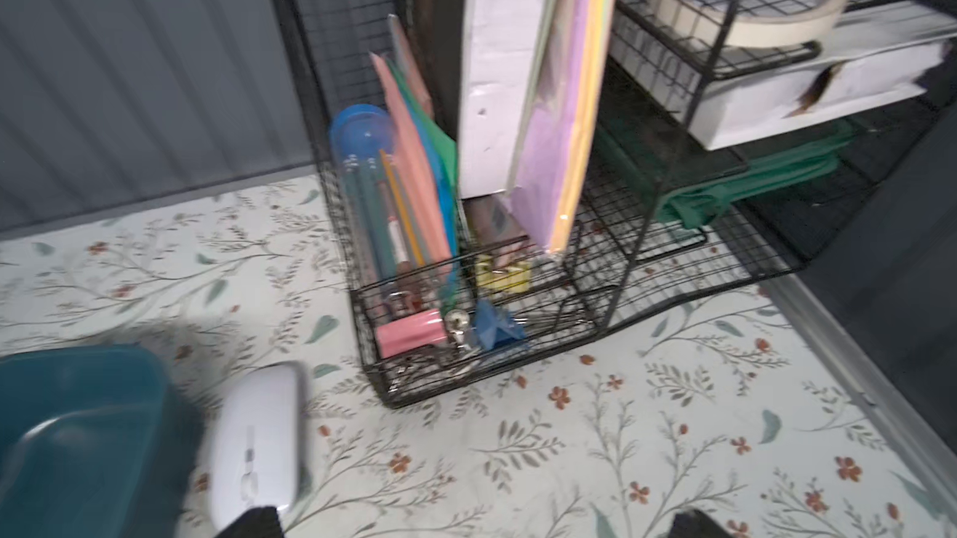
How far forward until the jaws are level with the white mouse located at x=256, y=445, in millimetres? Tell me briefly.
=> About 152 millimeters, forward only.
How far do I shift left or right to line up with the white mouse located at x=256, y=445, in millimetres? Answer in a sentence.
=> My estimate is 159 millimeters left.
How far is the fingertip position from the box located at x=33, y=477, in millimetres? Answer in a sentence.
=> It's 392 millimeters.
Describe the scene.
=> A black wire desk organizer stands on a surface with a floral and leaf pattern, holding pens, colorful papers or folders, and small odds and ends. A white computer mouse and part of a teal container are at the left. Grey panels are visible behind and to the right.
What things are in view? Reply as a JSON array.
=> ["wire organizer", "computer mouse", "teal container", "pens and pencils", "colorful papers or folders", "pink cylindrical item", "blue angular item", "yellow item", "roll of tape", "folded green material", "white box"]
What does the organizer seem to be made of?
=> Black metal wire
